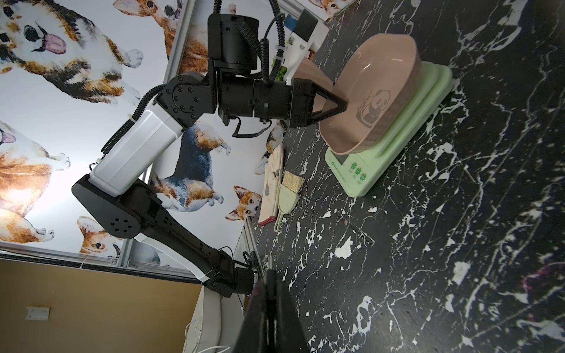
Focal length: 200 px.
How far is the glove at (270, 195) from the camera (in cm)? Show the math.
Real size ≈ 24.8 cm
Endpoints: (267, 223), (276, 147)
Size in pixels = √((276 - 267)² + (223 - 147)²) = 77 px
Distance = focal length · real size / size in pixels = 200 · 24.8 / 77 = 64.4 cm
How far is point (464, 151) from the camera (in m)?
0.200
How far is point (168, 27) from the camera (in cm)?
61.7
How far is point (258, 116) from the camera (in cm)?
30.4
